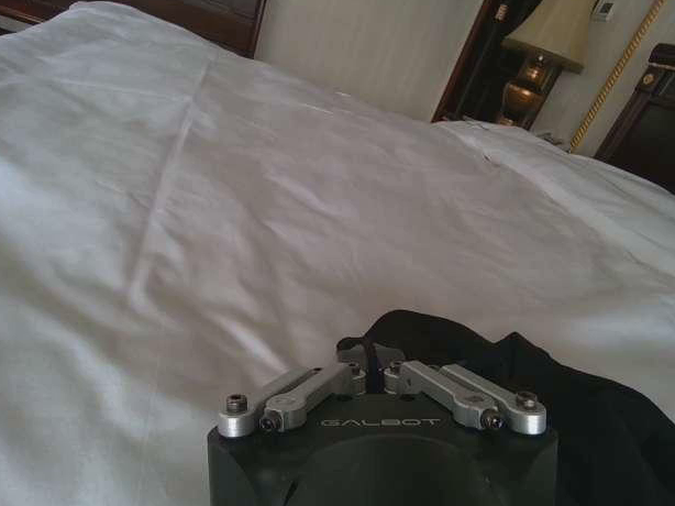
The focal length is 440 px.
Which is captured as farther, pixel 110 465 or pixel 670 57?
pixel 670 57

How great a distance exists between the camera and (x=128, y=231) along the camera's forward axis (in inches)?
11.80

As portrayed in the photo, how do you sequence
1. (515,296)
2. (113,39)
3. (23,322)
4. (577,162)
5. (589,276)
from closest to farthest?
1. (23,322)
2. (515,296)
3. (589,276)
4. (113,39)
5. (577,162)

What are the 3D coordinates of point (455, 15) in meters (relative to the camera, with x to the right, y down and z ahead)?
(0.896, -1.795, 3.268)

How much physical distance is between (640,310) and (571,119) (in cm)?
207.3

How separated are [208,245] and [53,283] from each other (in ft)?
0.35

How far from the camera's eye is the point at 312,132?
739mm

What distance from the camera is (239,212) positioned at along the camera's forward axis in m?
0.38

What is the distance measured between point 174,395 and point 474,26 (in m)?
3.69

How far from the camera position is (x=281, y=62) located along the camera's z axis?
3148 millimetres

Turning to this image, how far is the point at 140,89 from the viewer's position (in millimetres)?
610

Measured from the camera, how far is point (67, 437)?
16.9cm

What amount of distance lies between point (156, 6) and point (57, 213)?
265.2cm

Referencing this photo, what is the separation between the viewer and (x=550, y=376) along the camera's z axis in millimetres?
291

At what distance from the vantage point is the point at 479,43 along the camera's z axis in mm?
3253

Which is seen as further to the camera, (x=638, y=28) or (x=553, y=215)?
(x=638, y=28)

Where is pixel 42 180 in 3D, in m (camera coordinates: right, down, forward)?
(-0.216, -0.053, 0.319)
